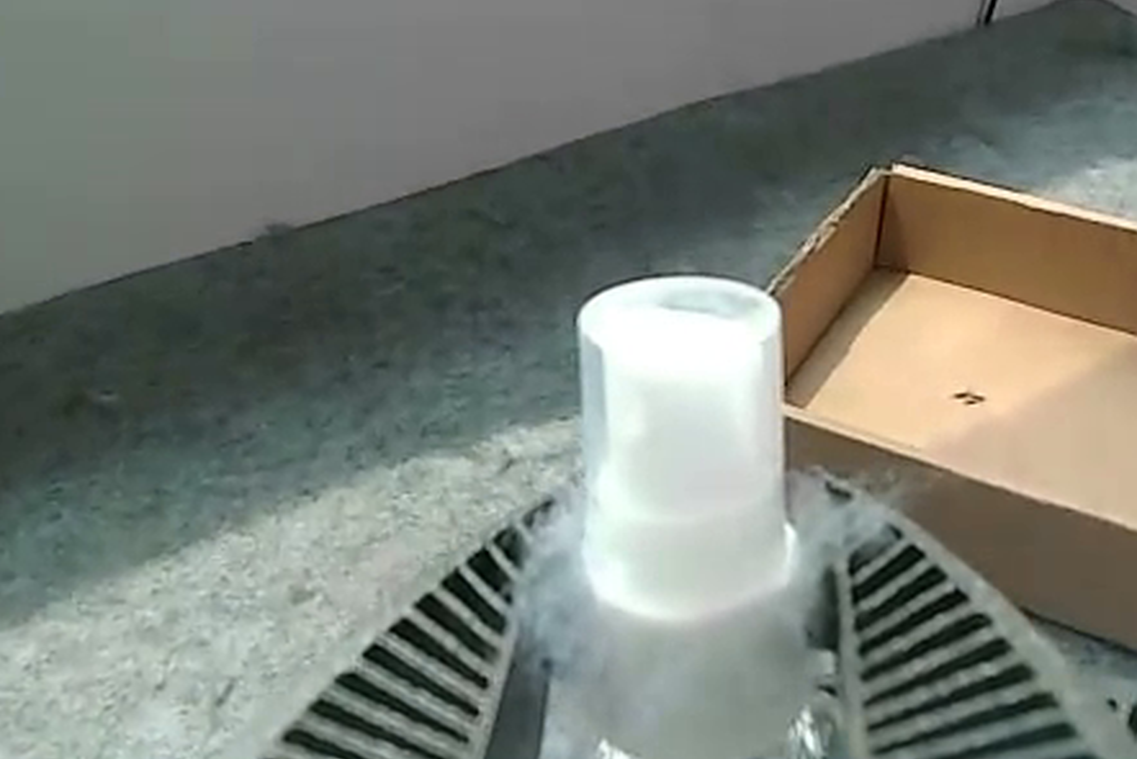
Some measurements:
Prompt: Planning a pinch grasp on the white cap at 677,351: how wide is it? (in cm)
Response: 1.7

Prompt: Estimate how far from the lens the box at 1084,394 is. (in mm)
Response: 389

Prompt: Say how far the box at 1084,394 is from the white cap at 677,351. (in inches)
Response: 12.9

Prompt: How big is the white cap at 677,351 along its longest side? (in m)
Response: 0.030

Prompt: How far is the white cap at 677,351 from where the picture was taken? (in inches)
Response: 3.7

